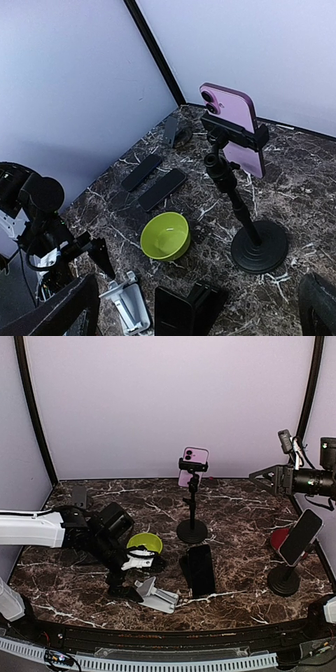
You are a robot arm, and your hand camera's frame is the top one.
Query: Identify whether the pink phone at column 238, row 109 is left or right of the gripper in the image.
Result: right
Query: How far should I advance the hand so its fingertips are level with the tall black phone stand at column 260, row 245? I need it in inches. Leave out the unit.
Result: 10.2
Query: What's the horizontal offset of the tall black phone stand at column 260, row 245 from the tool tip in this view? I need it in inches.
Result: right: 4.5
